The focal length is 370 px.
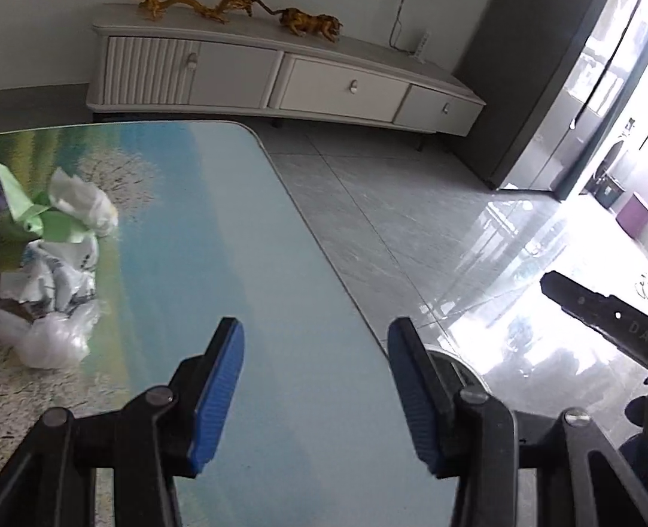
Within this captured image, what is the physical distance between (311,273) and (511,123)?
179.9 cm

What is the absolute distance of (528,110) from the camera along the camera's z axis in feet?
5.05

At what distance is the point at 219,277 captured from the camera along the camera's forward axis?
295mm

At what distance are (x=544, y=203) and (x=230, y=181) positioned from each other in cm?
238.8

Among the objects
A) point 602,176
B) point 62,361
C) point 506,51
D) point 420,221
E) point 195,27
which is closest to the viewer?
point 62,361

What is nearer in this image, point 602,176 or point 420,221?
point 420,221

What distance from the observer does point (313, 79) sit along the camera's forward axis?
1.22 m

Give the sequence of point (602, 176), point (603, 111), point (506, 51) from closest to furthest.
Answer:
point (506, 51) < point (603, 111) < point (602, 176)

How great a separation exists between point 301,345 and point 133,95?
106.0 centimetres

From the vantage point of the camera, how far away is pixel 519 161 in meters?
1.71

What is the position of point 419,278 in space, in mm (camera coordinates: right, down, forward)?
(303, 49, 1141)

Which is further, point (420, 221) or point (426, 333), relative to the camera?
point (420, 221)

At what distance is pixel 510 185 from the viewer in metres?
1.87

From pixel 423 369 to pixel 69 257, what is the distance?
226mm

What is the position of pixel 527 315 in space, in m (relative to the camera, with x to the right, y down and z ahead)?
(0.761, 0.209, 1.222)

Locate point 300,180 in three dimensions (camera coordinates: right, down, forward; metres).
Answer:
(-0.084, -0.289, 1.261)

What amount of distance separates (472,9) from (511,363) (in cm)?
178.4

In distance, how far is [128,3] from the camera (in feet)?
2.96

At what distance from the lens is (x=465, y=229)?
146.3cm

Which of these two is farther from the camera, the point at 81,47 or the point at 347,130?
the point at 347,130

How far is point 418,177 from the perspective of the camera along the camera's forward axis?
1.62m

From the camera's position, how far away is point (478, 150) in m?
1.85

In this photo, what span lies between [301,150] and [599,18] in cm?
159.5
